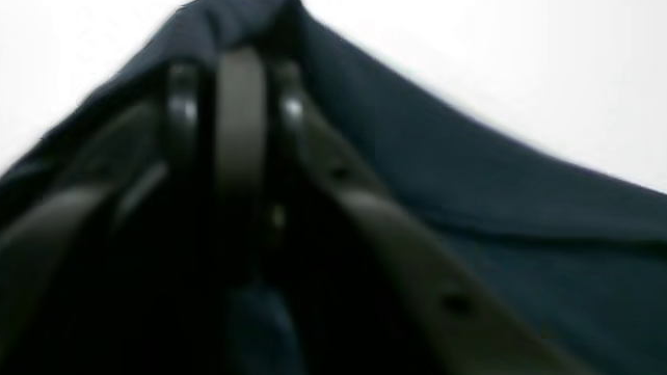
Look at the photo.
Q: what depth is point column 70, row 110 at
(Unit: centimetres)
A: Approximately 18 cm.
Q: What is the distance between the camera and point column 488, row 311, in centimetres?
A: Looks like 7 cm.
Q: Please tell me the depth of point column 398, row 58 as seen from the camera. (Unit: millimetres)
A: 243 mm from the camera.
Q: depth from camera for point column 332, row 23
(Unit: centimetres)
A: It's about 24 cm away.
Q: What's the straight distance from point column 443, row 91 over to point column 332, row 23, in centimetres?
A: About 5 cm apart.
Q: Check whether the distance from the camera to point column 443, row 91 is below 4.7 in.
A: Nope.
